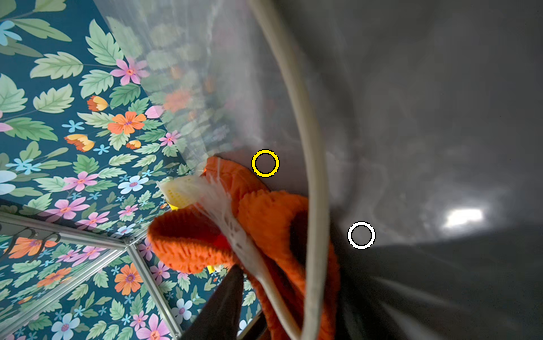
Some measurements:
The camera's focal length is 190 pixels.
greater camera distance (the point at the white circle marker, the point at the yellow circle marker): The point at the yellow circle marker
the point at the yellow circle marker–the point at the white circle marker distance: 53 millimeters
